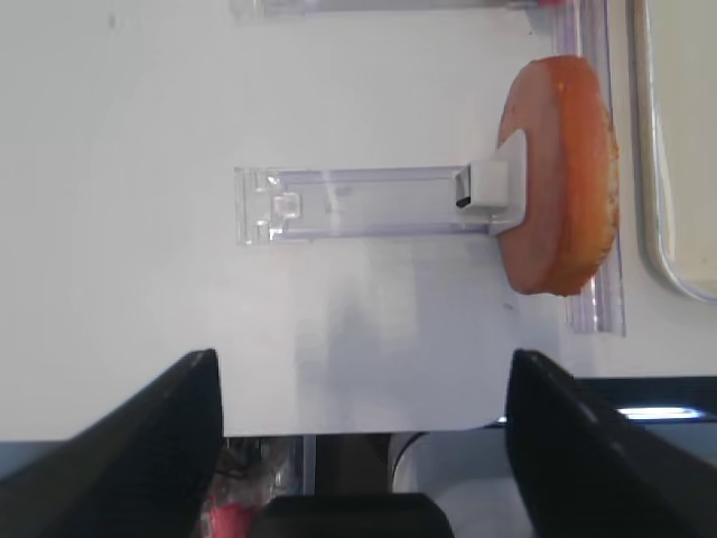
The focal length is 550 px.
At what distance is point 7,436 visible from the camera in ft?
0.883

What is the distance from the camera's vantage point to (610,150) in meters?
0.179

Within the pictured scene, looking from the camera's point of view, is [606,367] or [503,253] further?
[606,367]

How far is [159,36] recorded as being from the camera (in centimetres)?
28.0

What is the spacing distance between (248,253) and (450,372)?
0.117 metres

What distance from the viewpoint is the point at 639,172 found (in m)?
0.279

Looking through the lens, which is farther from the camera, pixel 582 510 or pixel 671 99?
pixel 671 99

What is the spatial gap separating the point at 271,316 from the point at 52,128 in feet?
0.475

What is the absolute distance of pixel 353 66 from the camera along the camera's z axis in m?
0.280

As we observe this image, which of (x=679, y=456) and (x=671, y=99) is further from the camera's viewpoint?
(x=671, y=99)

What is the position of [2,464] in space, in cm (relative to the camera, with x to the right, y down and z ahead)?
(-17.7, 10.9, 27.4)

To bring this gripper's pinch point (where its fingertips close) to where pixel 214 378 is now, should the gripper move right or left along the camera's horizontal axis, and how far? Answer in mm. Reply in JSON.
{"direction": "left", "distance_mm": 30}

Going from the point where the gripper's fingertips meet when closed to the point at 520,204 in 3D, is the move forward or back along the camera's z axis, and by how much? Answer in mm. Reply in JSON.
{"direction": "forward", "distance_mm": 98}

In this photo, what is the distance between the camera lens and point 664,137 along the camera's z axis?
28.0 centimetres

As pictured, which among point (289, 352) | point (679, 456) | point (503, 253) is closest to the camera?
point (679, 456)

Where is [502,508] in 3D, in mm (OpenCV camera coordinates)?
(70, 130, 273)

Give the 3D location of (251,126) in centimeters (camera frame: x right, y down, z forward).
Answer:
(-5.5, -6.0, 27.8)

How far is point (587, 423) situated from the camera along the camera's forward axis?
0.284ft

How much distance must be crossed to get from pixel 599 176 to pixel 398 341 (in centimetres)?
13.1

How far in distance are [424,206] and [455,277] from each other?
39 mm

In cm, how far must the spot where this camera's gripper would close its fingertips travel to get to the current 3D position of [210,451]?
3.5

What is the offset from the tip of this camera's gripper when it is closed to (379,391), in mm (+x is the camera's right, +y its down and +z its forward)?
(8, 45, 149)

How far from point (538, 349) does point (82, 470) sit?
238 millimetres

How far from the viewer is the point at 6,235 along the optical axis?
0.896 feet

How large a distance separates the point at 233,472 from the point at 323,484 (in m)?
0.046

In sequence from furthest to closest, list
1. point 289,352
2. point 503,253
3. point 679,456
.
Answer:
1. point 289,352
2. point 503,253
3. point 679,456

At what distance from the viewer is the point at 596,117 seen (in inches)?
7.10
